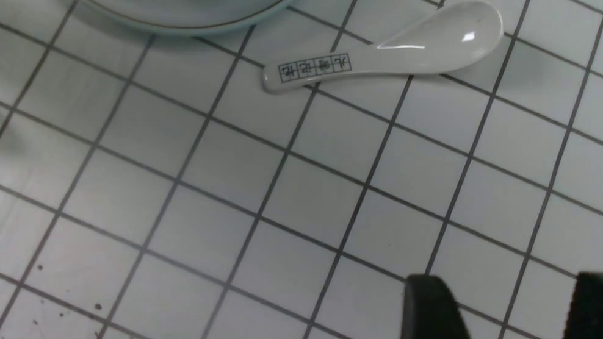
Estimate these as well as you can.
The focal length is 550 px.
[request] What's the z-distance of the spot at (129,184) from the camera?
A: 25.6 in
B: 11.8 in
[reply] B
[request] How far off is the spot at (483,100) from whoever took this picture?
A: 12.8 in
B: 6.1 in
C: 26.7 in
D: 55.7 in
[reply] A
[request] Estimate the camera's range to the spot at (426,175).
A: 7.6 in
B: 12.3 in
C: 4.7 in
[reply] B
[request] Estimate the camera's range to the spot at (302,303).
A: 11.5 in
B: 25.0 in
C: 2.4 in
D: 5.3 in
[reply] A
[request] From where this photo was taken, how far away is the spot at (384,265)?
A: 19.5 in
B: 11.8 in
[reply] B
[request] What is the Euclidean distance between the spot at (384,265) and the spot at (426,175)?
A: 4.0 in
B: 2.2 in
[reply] B
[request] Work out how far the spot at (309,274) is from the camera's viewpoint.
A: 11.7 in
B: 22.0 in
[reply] A
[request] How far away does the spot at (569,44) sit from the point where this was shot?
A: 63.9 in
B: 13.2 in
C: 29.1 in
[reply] B
